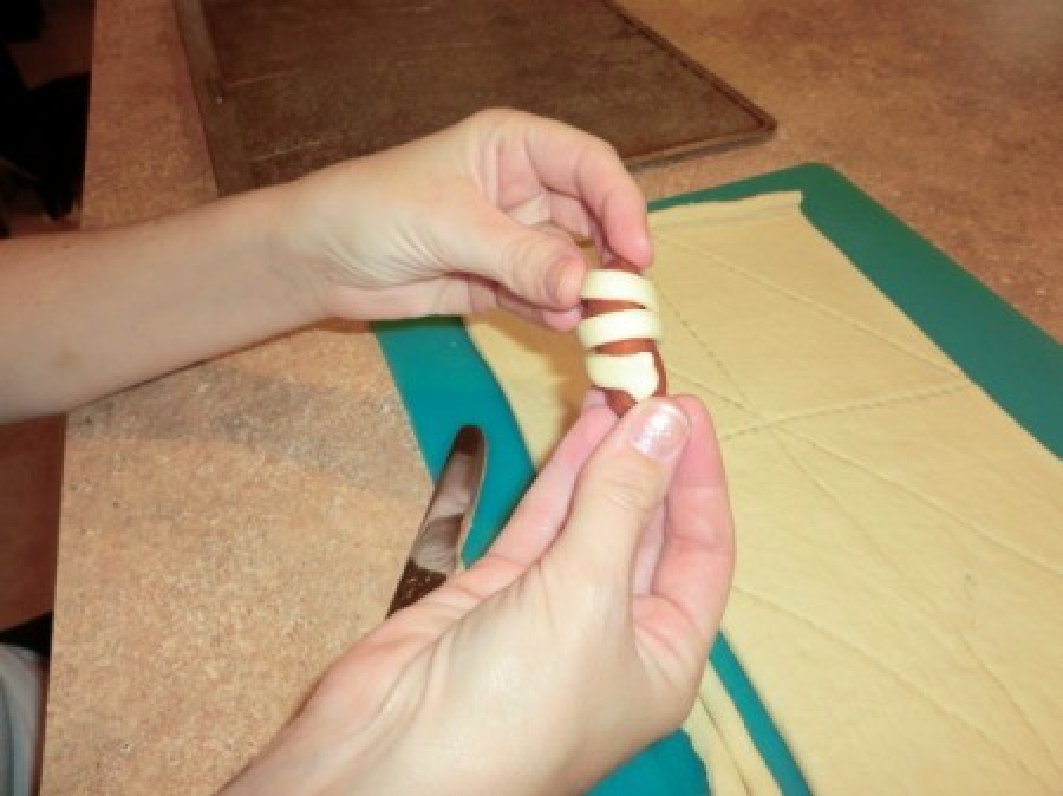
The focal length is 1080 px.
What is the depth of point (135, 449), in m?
0.48
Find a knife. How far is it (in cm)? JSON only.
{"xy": [445, 520], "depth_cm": 44.5}
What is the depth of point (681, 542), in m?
0.40
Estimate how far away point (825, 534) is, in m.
0.44
